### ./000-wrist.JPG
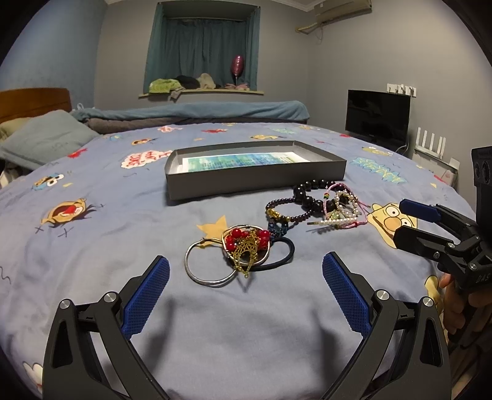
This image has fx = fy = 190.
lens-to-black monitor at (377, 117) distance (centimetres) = 123.0
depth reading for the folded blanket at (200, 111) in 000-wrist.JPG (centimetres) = 115.1
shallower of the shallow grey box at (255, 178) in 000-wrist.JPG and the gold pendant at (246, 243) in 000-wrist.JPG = gold pendant
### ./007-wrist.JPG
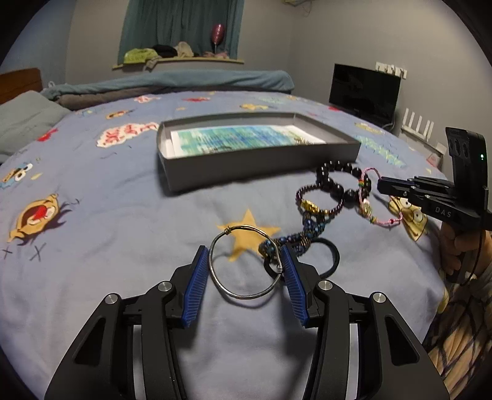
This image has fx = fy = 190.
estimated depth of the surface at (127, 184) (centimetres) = 19.1
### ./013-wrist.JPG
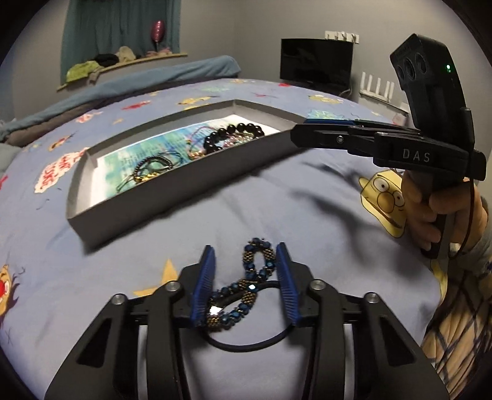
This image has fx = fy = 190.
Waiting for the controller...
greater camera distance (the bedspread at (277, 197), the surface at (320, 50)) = surface at (320, 50)
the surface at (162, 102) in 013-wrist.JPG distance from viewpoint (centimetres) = 55.9
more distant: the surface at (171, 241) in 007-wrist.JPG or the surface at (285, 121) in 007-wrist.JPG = surface at (285, 121) in 007-wrist.JPG
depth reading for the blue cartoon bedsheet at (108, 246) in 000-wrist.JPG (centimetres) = 15.0
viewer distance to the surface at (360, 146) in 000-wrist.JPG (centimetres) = 64.8
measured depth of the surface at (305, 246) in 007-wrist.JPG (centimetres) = 14.3
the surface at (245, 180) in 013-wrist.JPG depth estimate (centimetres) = 18.2
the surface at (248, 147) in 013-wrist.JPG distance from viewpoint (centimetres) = 17.4
